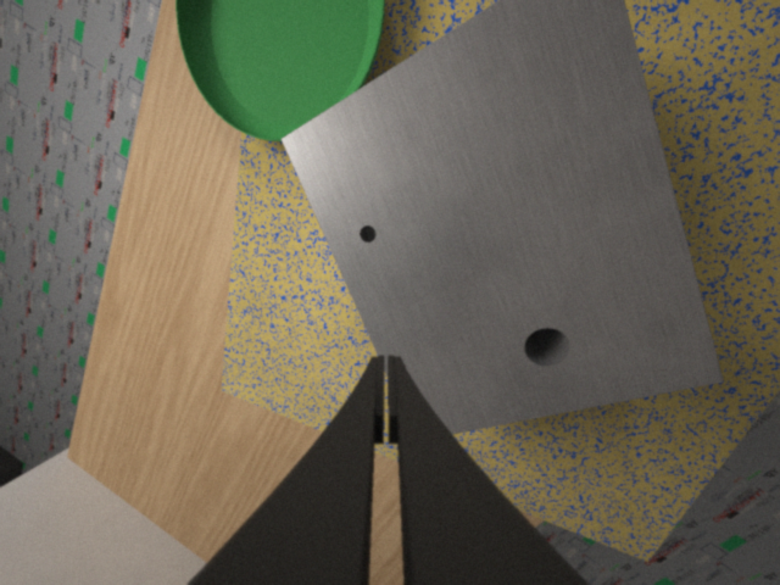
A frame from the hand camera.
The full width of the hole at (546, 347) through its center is 0.8 inches.
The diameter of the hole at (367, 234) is 0.4 inches.
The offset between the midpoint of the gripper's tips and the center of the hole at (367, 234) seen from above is 2.0 inches.
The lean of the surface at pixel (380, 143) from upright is 90°.
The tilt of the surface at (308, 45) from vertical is 90°.
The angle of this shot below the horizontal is 71°.
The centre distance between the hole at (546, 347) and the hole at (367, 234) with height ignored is 4.2 inches.
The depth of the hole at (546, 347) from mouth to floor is 1.5 inches.
